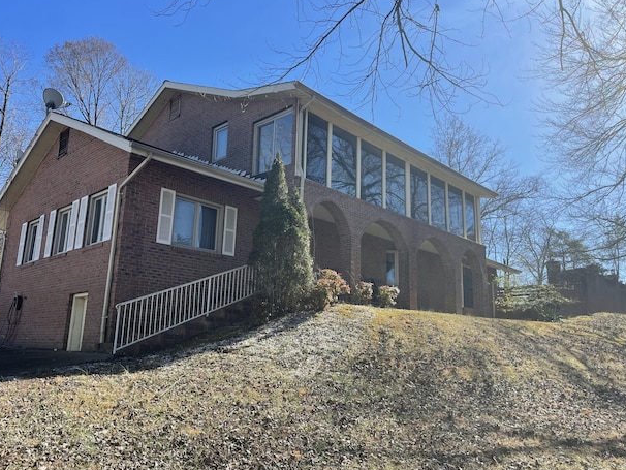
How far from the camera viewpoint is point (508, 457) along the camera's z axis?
4.45 m

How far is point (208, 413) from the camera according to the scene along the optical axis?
15.8 ft

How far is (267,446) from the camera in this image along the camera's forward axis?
14.0ft

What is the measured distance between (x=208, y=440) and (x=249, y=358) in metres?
2.62

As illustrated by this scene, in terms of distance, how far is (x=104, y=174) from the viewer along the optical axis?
10.5 m

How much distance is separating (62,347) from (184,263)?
337cm

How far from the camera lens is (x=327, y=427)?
4.81m

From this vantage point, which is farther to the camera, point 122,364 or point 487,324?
point 487,324

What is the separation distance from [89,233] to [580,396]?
10.0 meters

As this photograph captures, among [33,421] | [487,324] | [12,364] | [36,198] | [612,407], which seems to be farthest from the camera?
[36,198]

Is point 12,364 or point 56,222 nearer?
point 12,364

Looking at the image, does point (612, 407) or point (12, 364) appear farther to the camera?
point (12, 364)

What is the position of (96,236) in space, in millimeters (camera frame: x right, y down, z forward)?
(-4832, 22, 10560)

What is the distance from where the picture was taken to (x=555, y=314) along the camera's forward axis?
16398mm

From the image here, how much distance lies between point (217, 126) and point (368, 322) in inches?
336

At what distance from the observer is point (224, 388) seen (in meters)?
5.57

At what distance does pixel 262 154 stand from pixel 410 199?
18.4 ft

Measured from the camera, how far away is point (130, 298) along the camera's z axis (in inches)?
362

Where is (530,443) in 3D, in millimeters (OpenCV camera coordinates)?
(2239, 2148, 4848)

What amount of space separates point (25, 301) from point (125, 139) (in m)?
6.20

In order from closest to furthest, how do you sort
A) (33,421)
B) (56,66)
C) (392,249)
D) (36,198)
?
(33,421) < (36,198) < (392,249) < (56,66)

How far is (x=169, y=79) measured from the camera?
15.6m

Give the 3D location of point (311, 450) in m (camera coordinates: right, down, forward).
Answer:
(-0.01, 1.96, 4.28)
